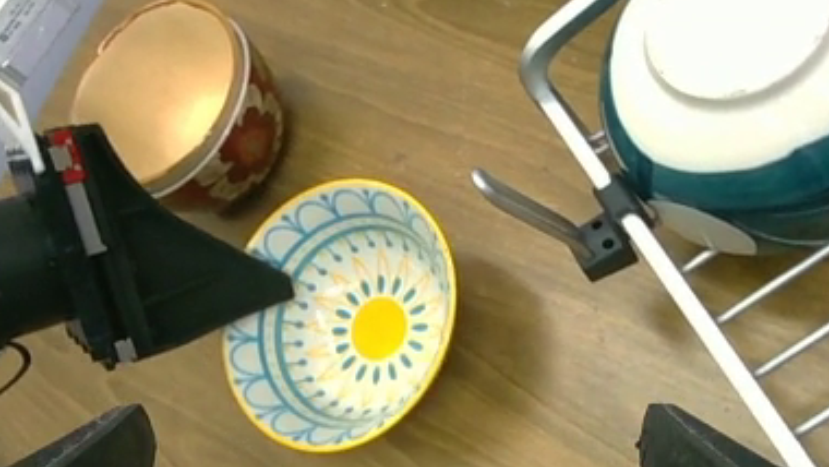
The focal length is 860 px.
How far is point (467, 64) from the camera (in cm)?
45.4
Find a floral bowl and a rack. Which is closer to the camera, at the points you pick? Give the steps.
Floral bowl: pixel (337, 363), depth ≈ 41.6 cm
Rack: pixel (627, 221), depth ≈ 30.2 cm
Comparison: 30.2 < 41.6
Answer: rack
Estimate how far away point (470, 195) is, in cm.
42.9
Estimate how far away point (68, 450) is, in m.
0.123
